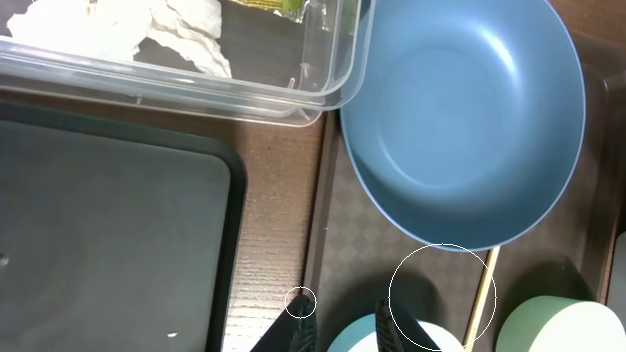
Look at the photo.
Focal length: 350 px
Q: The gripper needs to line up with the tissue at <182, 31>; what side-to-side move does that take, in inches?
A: 4 inches to the left
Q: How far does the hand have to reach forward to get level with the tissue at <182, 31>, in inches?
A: 6 inches
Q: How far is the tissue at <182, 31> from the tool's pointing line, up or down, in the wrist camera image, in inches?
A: 3 inches up
